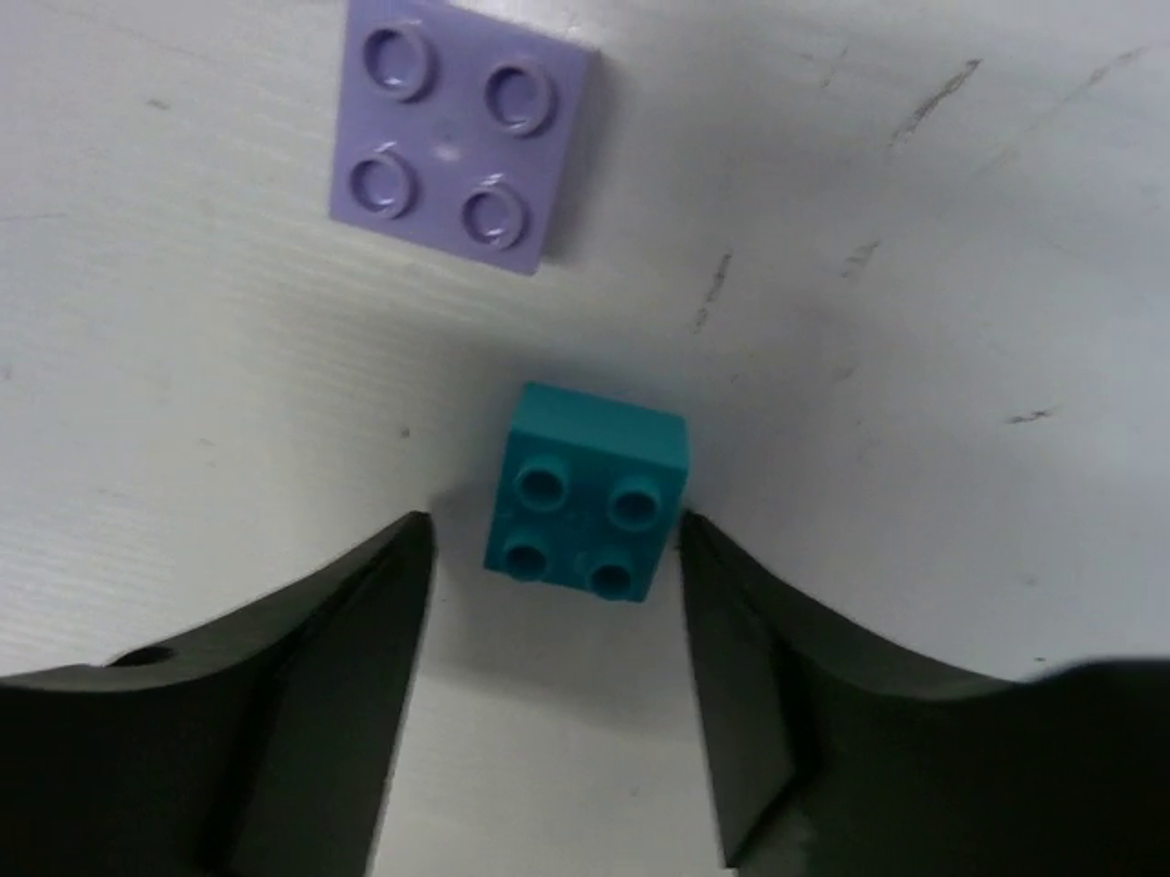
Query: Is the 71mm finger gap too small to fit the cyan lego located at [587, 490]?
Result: nope
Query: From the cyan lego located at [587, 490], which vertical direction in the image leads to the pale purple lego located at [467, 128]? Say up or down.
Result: up
